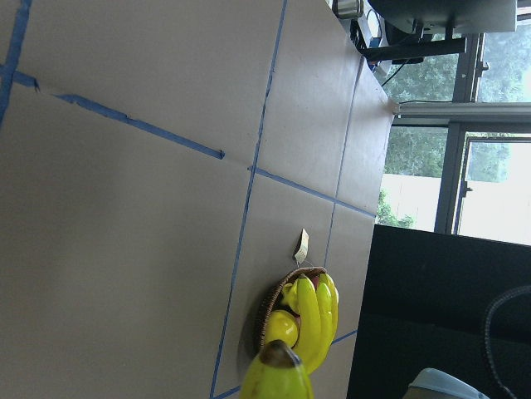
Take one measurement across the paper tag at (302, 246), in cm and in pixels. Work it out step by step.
Actual span ~ 7.1 cm
Edges: (297, 262), (307, 233)
Span in pixels = sqrt((307 - 297)**2 + (262 - 233)**2) = 31 px
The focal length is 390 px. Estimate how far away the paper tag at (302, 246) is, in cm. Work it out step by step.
Depth = focal length * actual span / span in pixels = 390 * 7.1 / 31 = 89.3 cm
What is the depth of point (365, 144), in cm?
116.0
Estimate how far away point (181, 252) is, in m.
0.537
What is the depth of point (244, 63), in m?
0.607
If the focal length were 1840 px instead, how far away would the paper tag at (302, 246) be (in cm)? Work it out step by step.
Depth = focal length * actual span / span in pixels = 1840 * 7.1 / 31 = 421.4 cm
